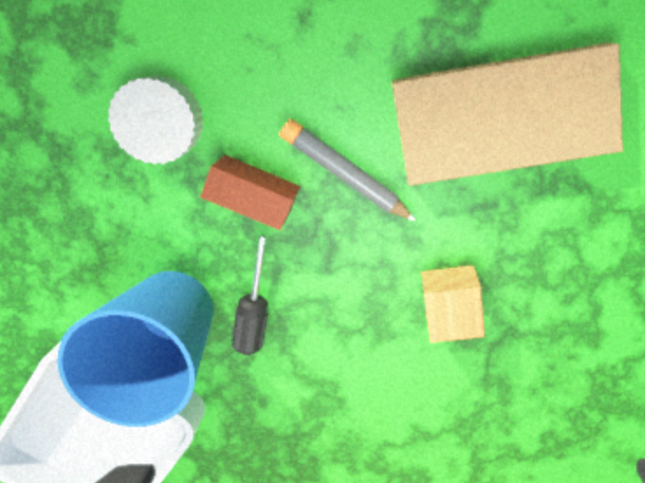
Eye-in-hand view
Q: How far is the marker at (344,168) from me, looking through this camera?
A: 357 mm
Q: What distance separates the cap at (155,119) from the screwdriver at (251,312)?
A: 139 mm
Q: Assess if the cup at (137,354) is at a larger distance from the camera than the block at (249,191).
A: yes
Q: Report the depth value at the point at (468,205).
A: 369 mm
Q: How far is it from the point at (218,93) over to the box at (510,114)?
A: 182 mm
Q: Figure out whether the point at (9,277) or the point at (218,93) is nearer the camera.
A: the point at (218,93)
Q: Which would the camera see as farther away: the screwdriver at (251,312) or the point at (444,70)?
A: the screwdriver at (251,312)
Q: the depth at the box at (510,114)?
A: 324 mm
